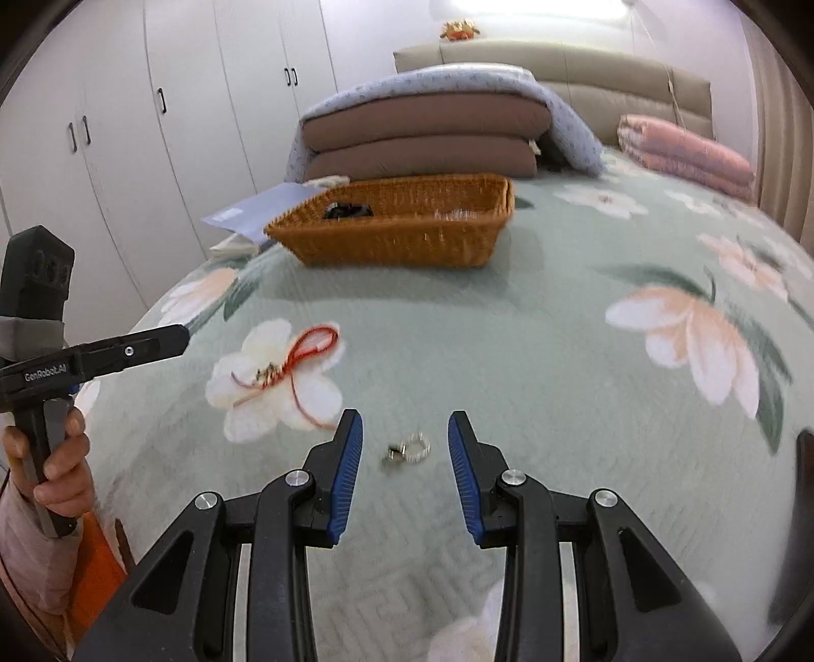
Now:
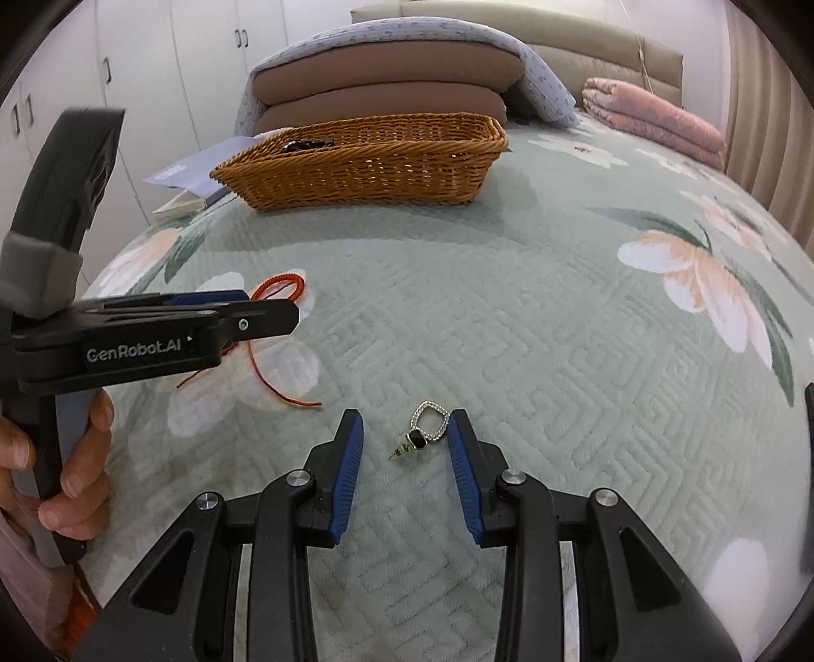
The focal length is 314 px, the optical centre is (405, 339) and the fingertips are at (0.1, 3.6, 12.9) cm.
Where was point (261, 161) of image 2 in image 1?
[307, 226]
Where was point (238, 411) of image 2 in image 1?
[279, 428]
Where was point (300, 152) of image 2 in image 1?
[339, 220]
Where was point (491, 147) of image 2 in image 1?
[497, 221]
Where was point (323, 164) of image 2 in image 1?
[358, 233]
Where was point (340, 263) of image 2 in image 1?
[367, 319]
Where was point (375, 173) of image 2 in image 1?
[401, 242]
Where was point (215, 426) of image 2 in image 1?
[261, 438]
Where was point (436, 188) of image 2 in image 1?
[451, 256]
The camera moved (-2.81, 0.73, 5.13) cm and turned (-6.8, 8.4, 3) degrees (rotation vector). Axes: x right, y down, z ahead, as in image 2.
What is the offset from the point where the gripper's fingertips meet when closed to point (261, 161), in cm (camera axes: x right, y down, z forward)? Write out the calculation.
Same point in image 1: (307, 226)
Lens distortion: too large to triangulate
Depth ≈ 22.1 cm
Right of the camera ≈ -12.5 cm
Down from the camera ≈ -15.5 cm
From the fingertips = (right, down, depth) − fingertips = (-12.5, -15.5, 22.1) − (0.1, 3.6, 12.9) = (-12.6, -19.1, 9.2) cm
If I closed now, would that point be between the fingertips? no
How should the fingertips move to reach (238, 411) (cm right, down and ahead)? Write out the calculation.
Same point in image 1: (279, 428)
Lens distortion: too large to triangulate
Depth ≈ 13.4 cm
Right of the camera ≈ -8.1 cm
Down from the camera ≈ 3.5 cm
From the fingertips = (right, down, depth) − fingertips = (-8.1, 3.5, 13.4) − (0.1, 3.6, 12.9) = (-8.2, -0.1, 0.5) cm
If I closed now, would that point be between the fingertips? no
